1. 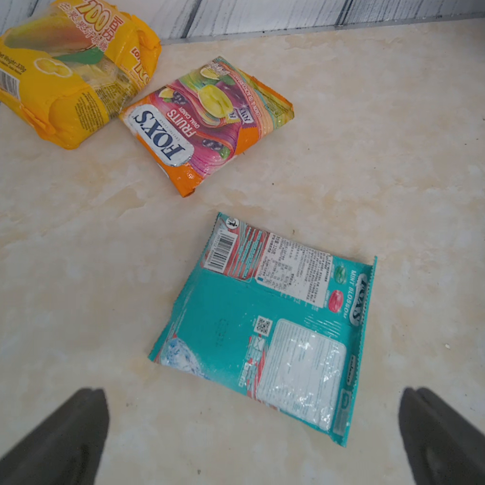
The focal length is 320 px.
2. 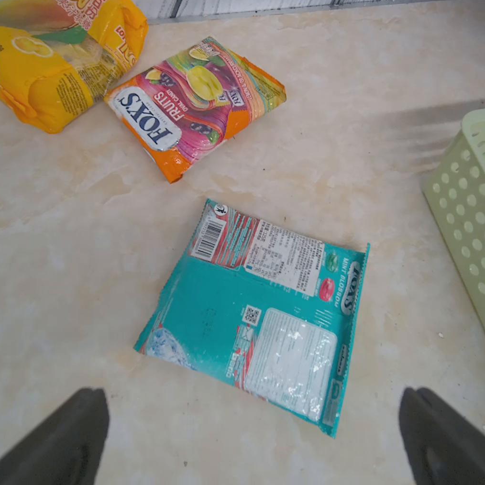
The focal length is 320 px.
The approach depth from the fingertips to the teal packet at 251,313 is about 13 centimetres.
